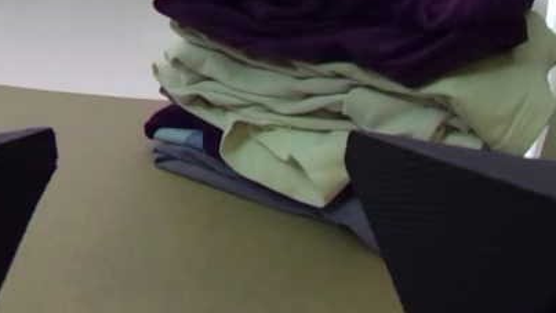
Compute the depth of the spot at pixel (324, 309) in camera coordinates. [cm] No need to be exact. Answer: about 28 cm
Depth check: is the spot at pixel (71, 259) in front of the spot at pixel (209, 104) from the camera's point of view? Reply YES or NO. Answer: YES
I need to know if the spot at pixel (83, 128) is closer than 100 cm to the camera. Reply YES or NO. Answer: YES
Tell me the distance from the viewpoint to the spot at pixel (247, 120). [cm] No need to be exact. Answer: about 38 cm
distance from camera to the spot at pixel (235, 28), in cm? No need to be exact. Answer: about 35 cm
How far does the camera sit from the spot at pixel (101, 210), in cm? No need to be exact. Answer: about 34 cm
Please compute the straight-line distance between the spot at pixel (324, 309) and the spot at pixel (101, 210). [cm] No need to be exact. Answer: about 18 cm
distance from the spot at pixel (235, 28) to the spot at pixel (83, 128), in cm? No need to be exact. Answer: about 22 cm
